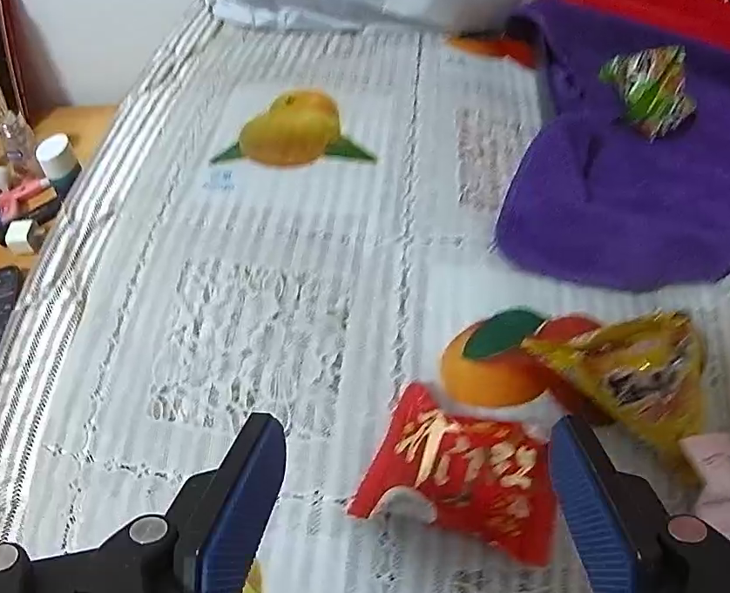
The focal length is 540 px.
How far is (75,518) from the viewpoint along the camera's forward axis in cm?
17.4

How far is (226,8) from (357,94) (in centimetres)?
13.3

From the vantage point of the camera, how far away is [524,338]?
219mm

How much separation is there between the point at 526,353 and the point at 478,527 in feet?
0.261

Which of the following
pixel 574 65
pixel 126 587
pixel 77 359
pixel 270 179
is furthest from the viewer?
pixel 574 65

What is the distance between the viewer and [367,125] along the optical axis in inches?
11.32

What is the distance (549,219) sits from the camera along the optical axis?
223 mm

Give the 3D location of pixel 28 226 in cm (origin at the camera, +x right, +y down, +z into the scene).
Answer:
(-32.3, -6.4, 43.5)

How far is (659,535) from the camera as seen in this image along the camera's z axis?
0.067 metres

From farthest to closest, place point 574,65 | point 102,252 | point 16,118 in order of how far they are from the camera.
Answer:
point 16,118 → point 574,65 → point 102,252

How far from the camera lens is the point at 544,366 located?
21.3cm

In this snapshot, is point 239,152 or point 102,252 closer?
point 102,252

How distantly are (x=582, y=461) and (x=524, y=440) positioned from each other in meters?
0.090

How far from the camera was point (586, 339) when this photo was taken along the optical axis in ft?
0.596

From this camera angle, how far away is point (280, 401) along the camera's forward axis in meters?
0.204

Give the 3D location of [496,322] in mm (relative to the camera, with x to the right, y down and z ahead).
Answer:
(56, 11, 224)

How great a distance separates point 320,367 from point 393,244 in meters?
0.069

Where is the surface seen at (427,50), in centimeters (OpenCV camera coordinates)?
(3.9, -16.5, 33.0)

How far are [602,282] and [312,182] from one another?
0.149 meters

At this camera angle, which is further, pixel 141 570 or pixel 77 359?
pixel 77 359

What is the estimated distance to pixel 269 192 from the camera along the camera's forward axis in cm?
26.1

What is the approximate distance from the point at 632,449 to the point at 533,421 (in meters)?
0.045

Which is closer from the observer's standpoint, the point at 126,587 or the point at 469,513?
the point at 126,587
